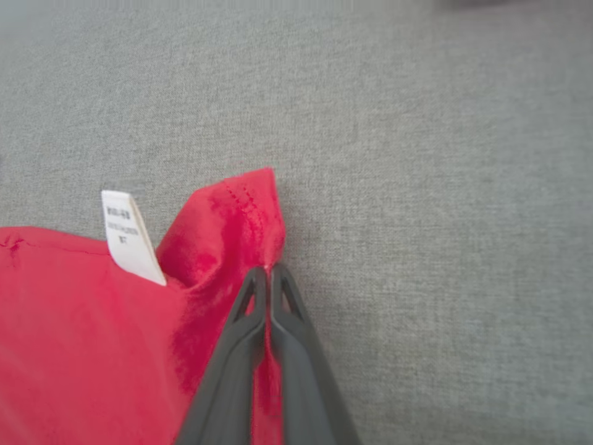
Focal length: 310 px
<question>what is distance of the spot at pixel (428, 257) to the camera
(in cm)</question>
<answer>10.8 centimetres.</answer>
<question>Between the spot at pixel (151, 96) and the spot at pixel (330, 264), what's the distance? (in cm)</question>
<answer>14.0 centimetres.</answer>
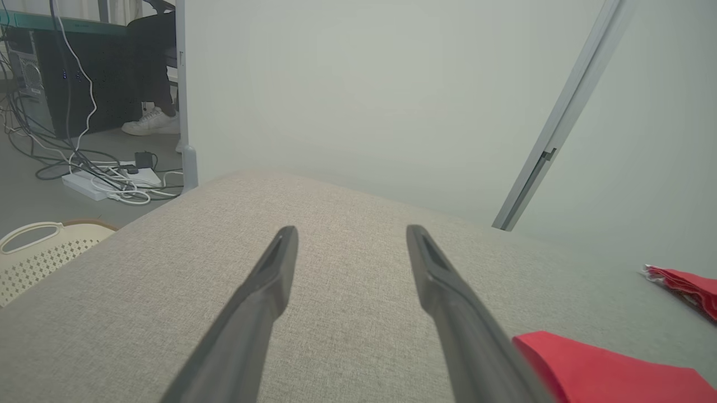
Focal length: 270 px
<question>what is distance of the spot at pixel (205, 40) to the camera
(in cm)</question>
<answer>66.1 centimetres.</answer>
<question>Between the spot at pixel (205, 40) and the spot at pixel (522, 53), what's the distance? (in cm)</question>
<answer>75.4 centimetres.</answer>
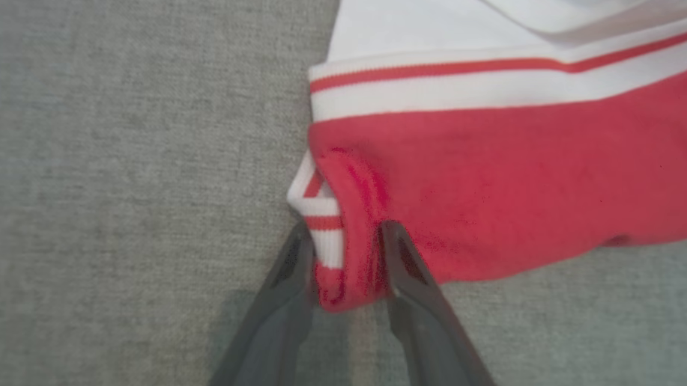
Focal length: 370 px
<question>what is distance of the spot at pixel (116, 268) to the camera
(in cm)</question>
<answer>9.0 centimetres.</answer>
<question>Between the spot at pixel (434, 160) and the spot at pixel (209, 292), what's the distance? (in cm)</question>
<answer>6.9 centimetres.</answer>
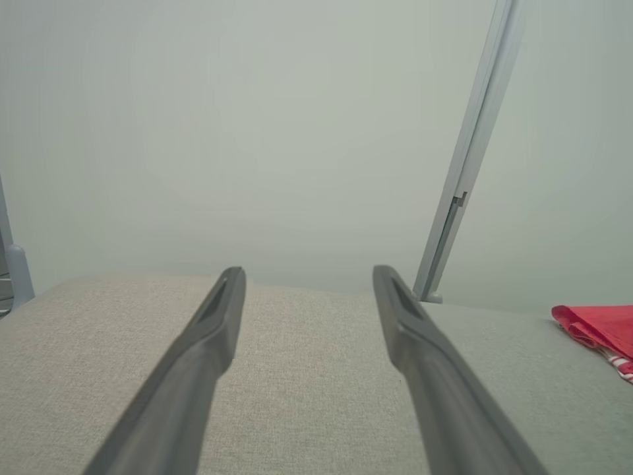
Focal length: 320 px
<question>what is distance of the spot at pixel (10, 153) to the camera
(in cm)</question>
<answer>61.7 centimetres.</answer>
<question>Between the spot at pixel (239, 86) and the spot at pixel (122, 105), what's the distance? (in cm)</question>
<answer>22.0 centimetres.</answer>
